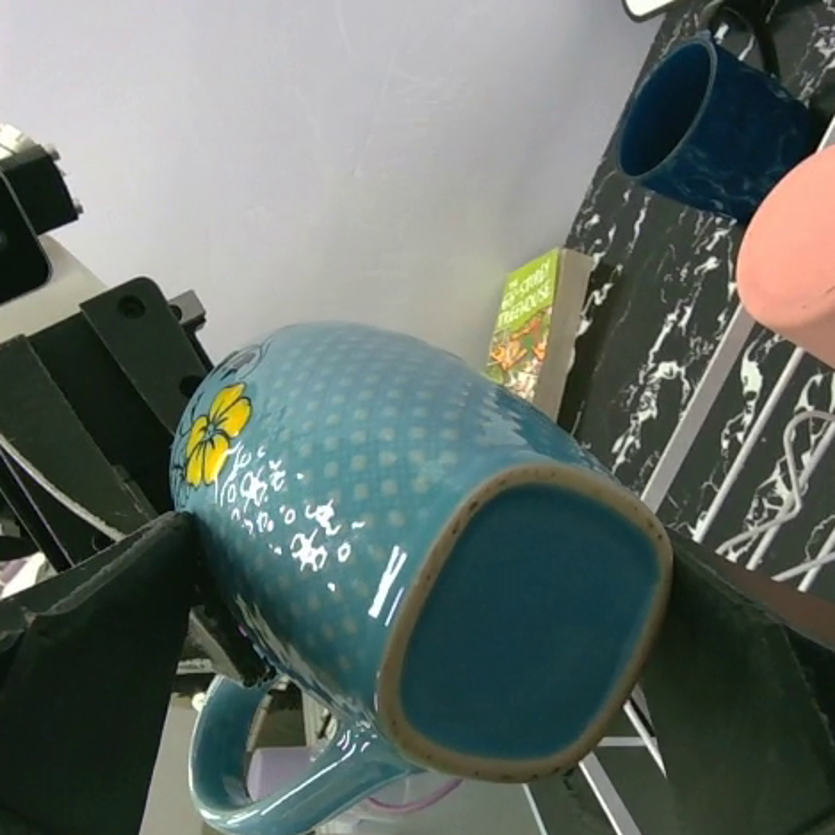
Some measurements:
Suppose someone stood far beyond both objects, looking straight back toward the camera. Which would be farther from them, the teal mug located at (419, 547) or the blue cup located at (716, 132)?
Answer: The teal mug.
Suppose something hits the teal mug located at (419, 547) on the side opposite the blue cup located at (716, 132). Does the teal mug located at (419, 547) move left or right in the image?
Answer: Right.
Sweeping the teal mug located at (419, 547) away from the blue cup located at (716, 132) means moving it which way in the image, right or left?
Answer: Left.
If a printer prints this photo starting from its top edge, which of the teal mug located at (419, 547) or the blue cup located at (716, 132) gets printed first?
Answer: The blue cup.
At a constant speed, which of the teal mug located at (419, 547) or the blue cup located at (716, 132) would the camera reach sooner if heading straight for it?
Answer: The teal mug.
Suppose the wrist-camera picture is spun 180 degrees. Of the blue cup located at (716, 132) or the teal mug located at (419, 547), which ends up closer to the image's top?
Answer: The teal mug.
